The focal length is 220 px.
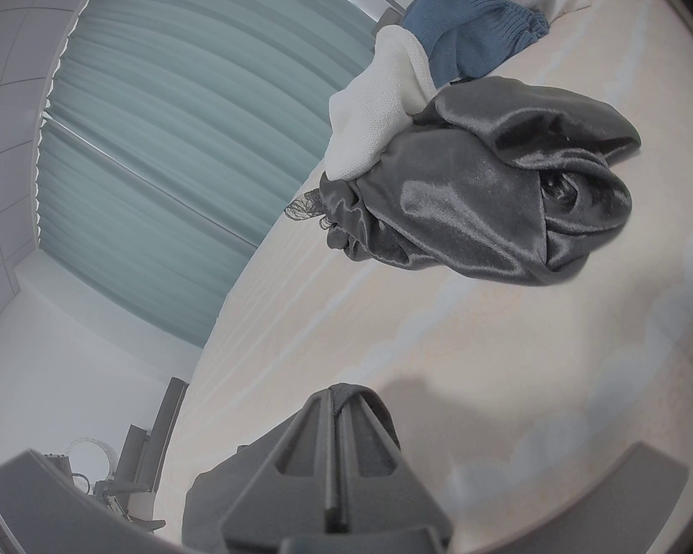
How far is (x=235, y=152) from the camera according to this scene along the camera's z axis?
1.186m

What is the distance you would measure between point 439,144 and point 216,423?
1.510ft

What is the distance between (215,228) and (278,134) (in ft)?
2.693

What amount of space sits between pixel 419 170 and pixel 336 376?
0.138 metres

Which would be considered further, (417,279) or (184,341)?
(184,341)

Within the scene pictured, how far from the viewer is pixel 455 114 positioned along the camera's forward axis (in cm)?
9.5

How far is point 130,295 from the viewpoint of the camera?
1661mm

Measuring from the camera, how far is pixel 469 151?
86mm

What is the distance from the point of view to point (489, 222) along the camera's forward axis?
77 millimetres

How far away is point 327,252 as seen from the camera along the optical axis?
0.903ft

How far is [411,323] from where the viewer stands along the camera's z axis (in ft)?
0.389

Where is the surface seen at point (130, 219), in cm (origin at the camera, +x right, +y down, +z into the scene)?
(-173.9, -47.7, 125.4)

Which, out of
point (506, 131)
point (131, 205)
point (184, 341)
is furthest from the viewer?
point (184, 341)

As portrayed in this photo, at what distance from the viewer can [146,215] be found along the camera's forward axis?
1273 millimetres

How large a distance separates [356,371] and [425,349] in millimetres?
50

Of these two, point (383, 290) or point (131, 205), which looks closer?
point (383, 290)

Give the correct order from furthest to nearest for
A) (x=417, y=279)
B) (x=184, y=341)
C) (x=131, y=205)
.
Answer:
(x=184, y=341), (x=131, y=205), (x=417, y=279)

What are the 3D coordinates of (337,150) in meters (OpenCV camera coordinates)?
(-0.007, -0.120, 0.192)

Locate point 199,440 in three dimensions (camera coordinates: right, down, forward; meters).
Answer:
(-0.300, 0.344, 0.331)

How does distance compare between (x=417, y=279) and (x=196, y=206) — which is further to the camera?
(x=196, y=206)

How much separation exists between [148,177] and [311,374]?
1863 mm

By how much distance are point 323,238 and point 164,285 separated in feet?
7.079

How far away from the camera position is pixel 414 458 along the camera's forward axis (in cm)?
7.6
